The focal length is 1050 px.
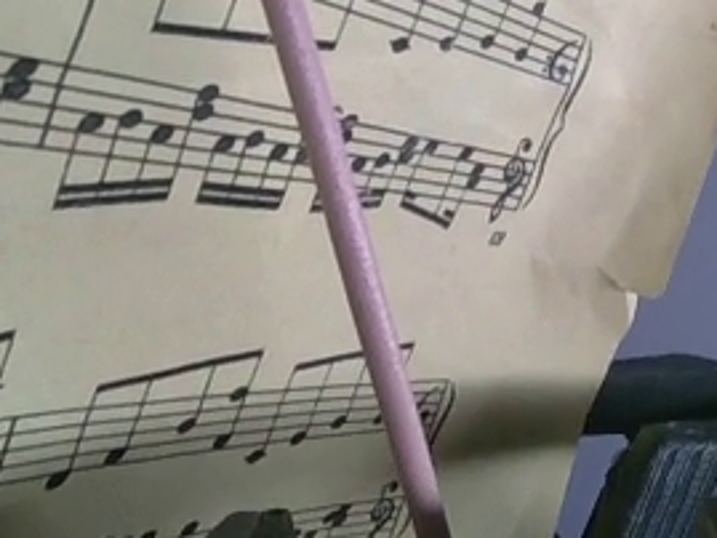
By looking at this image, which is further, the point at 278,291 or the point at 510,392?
the point at 510,392

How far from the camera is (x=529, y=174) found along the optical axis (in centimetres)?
11.9

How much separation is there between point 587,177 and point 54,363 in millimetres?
68

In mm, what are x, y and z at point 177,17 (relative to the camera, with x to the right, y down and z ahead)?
(-13, -19, 79)

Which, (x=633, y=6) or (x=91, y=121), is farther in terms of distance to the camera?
(x=633, y=6)

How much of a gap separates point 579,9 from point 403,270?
3.5 centimetres

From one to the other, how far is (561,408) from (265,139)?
76 millimetres

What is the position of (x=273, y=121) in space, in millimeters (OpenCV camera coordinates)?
(-7, -13, 91)

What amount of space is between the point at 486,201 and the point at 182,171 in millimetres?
42

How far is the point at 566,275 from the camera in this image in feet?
0.433

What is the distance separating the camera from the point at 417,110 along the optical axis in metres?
0.103

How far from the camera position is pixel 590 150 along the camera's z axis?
0.124 meters

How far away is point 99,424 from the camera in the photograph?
95mm

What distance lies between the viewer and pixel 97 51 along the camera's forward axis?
0.076 m

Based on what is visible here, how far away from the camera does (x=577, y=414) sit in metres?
0.154

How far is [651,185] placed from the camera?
0.137m

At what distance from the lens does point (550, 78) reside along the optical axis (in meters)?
0.115

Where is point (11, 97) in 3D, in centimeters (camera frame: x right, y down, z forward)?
(-2.3, -1.2, 7.3)

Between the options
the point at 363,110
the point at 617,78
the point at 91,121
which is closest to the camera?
the point at 91,121

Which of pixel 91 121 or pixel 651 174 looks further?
pixel 651 174

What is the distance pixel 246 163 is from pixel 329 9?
1.5 centimetres

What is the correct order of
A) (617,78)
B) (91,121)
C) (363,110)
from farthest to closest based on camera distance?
(617,78) → (363,110) → (91,121)
